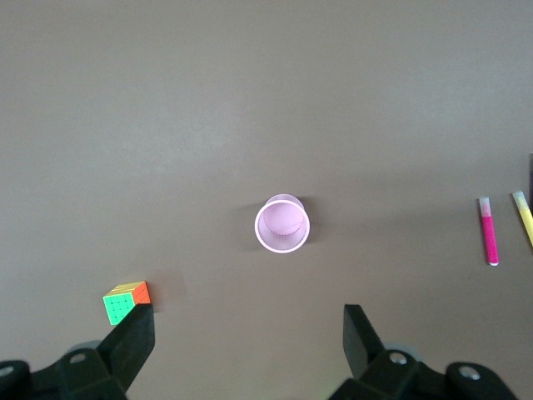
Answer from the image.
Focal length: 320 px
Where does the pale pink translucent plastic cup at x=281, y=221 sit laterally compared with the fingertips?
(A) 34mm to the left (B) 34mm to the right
(B) 34mm to the right
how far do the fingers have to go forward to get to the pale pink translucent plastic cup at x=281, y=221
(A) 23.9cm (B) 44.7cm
(B) 44.7cm
